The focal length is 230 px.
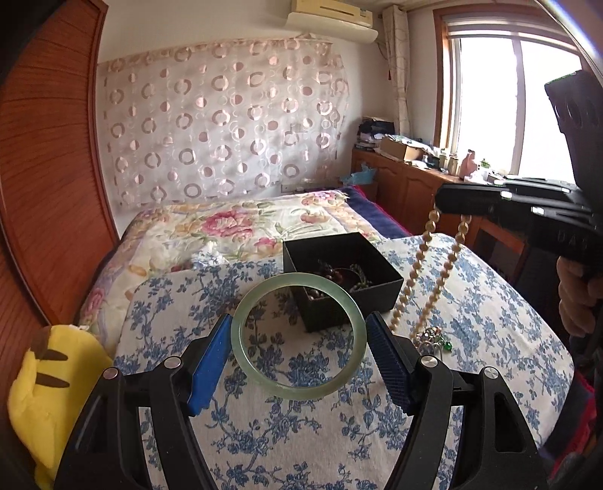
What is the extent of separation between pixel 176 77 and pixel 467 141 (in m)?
2.536

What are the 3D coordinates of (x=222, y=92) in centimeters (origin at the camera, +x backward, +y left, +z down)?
(-152.0, 66.9, -138.5)

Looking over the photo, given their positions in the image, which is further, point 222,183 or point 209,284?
point 222,183

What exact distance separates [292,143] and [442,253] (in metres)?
1.908

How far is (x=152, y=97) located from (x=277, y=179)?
56.90 inches

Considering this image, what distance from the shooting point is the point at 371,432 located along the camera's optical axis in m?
0.166

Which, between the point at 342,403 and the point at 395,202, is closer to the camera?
the point at 342,403

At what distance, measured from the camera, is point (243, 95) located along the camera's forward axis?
1.596m

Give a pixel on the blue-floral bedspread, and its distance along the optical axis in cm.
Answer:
[490,320], 26.9 cm

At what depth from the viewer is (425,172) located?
1427mm

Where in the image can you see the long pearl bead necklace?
(445, 274)

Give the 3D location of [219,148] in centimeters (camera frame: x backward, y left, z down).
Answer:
(-178.5, 71.9, -94.8)

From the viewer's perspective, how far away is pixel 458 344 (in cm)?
24.4

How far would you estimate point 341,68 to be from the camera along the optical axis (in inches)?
65.50

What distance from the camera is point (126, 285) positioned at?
2.044 ft

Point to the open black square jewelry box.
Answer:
[341, 281]

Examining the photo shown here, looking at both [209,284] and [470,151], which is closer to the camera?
[209,284]

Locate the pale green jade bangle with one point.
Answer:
(298, 336)

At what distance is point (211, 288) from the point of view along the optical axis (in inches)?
13.20

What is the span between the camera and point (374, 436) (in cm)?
16.3

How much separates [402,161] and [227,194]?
1564 millimetres
